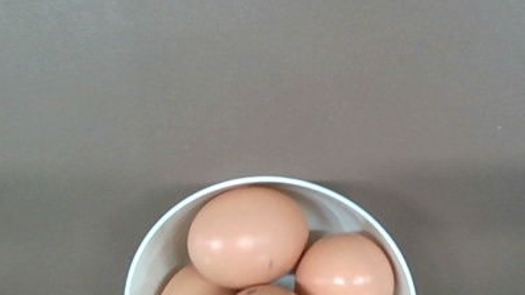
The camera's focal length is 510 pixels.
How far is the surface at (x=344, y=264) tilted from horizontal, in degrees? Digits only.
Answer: 33
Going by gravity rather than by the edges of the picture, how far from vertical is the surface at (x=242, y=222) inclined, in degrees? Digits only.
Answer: 62
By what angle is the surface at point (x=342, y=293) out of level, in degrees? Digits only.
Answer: 6
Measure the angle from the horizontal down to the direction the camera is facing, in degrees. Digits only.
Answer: 80
